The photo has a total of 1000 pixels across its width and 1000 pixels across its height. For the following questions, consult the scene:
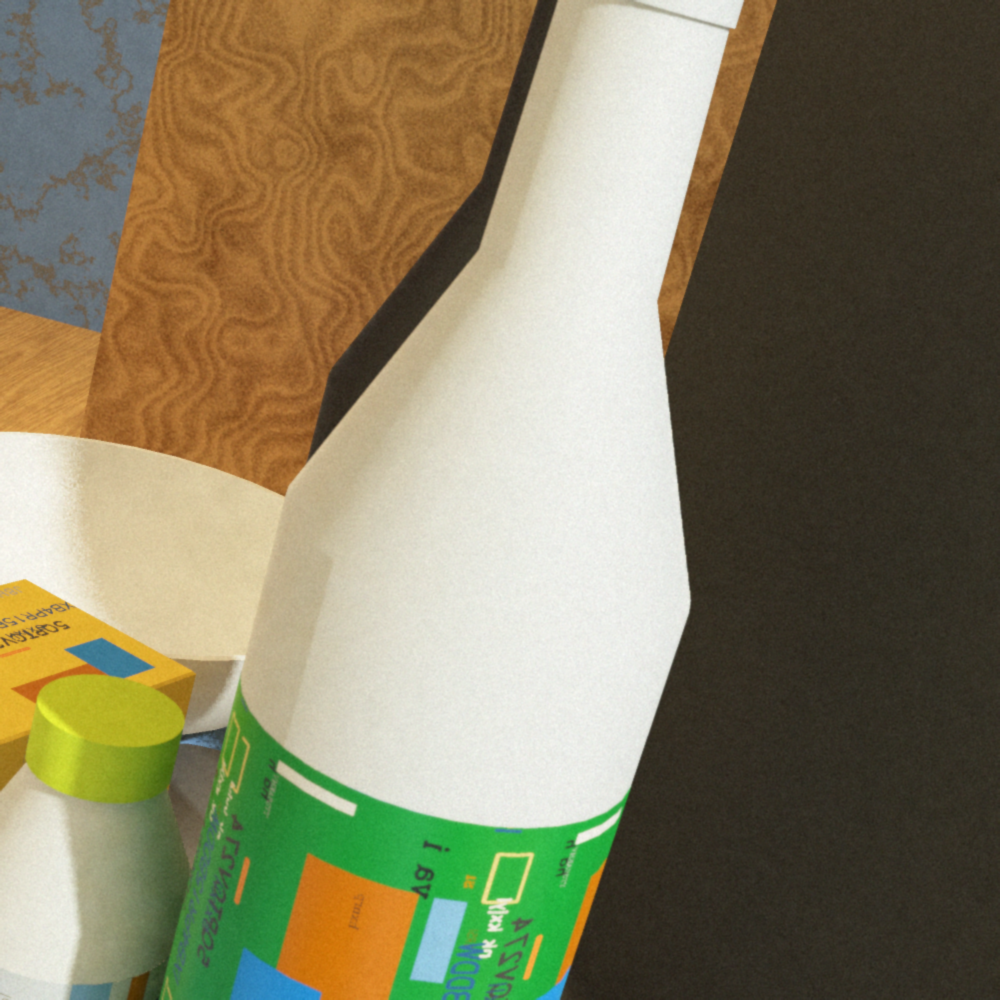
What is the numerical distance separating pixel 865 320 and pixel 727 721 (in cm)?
11.9

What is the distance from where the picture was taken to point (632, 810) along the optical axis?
1.685 feet

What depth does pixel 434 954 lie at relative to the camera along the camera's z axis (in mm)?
294

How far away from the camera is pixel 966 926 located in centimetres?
39.6

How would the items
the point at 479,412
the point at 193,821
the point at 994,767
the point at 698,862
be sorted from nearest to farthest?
1. the point at 479,412
2. the point at 994,767
3. the point at 698,862
4. the point at 193,821

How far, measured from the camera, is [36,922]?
336 mm

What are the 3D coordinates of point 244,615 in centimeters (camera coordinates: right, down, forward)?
(-10.1, 4.6, 67.2)

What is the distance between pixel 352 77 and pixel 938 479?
56.8 centimetres

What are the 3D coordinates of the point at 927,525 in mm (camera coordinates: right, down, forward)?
(105, 6, 418)

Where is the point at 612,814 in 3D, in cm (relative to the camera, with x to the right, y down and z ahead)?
(2.0, 5.7, 30.7)

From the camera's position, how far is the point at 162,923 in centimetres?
35.0

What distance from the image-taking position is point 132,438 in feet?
3.21

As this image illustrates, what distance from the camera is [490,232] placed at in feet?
0.94

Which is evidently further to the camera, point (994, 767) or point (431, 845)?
point (994, 767)

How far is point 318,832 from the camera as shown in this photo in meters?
0.29

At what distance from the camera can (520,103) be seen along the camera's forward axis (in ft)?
1.19

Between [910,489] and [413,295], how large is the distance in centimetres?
13.8

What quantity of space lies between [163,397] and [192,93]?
17.0cm

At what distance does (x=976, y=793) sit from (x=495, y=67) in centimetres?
59.1

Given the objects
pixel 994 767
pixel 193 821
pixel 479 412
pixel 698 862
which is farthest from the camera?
pixel 193 821

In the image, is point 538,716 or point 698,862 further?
point 698,862

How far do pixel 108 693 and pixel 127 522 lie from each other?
13.67 inches
